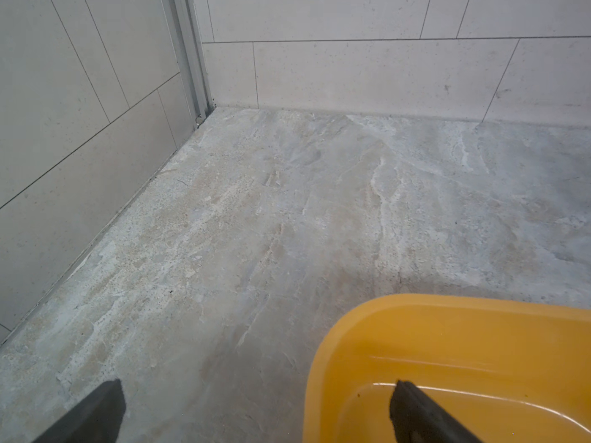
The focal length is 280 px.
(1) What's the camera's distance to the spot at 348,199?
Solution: The spot at 348,199 has a depth from the camera of 28.1 cm.
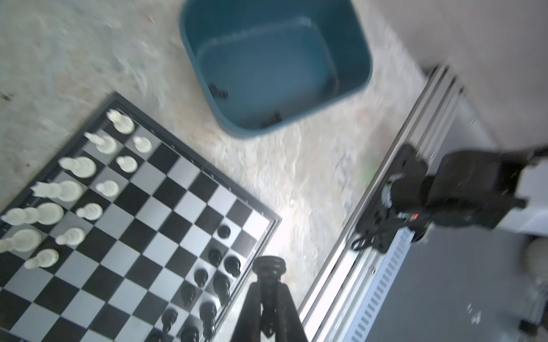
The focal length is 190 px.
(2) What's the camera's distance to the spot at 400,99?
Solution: The spot at 400,99 has a depth from the camera of 38.7 cm.
